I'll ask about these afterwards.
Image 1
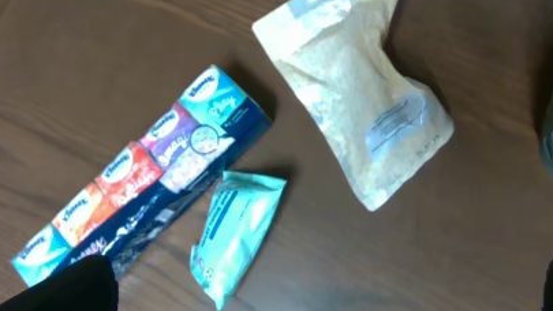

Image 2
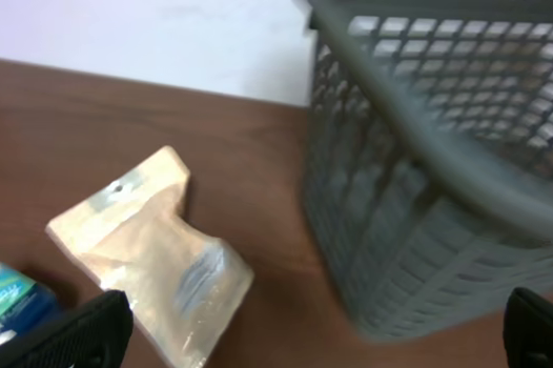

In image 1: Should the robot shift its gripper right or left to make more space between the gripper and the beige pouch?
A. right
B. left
B
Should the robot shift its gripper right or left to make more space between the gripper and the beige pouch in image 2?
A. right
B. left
A
